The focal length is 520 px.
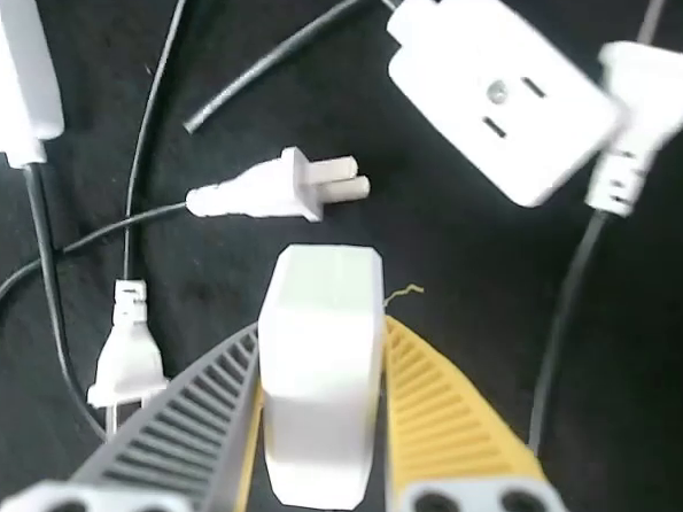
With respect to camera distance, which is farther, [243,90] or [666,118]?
[243,90]

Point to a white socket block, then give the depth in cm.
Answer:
[318,387], 10.7 cm

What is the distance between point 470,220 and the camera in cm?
15.0

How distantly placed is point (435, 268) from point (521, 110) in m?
0.05

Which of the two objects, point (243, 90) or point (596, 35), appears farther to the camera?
point (243, 90)

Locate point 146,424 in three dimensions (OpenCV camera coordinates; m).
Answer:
(-0.034, 0.029, 0.089)

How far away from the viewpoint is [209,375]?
105 millimetres

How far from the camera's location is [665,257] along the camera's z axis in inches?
5.51

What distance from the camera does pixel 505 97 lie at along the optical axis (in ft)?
0.42

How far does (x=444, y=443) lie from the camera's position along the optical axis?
0.293 ft

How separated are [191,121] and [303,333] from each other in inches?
3.68

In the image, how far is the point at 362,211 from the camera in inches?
6.18

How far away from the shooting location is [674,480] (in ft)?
0.48

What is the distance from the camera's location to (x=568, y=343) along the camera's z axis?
0.15 m

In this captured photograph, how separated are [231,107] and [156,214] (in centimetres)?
4.3

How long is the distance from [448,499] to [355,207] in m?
0.10

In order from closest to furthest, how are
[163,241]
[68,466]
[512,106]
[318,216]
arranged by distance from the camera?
[512,106] → [318,216] → [163,241] → [68,466]

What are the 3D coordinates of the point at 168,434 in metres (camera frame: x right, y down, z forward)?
(-0.029, 0.030, 0.088)

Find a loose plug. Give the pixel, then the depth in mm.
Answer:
(266, 193), 145 mm
